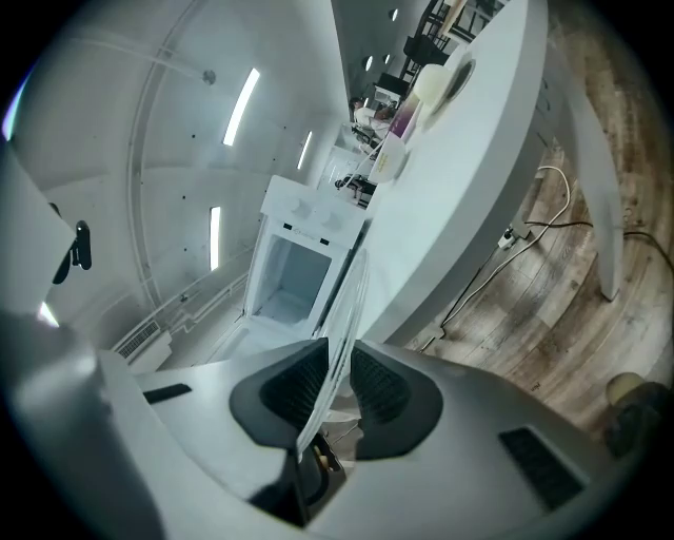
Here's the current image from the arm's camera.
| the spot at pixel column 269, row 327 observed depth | 44.7 centimeters |
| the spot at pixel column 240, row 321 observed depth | 41.7 centimeters |
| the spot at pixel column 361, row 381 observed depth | 9.1 centimeters |
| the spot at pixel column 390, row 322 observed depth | 11.8 centimeters |
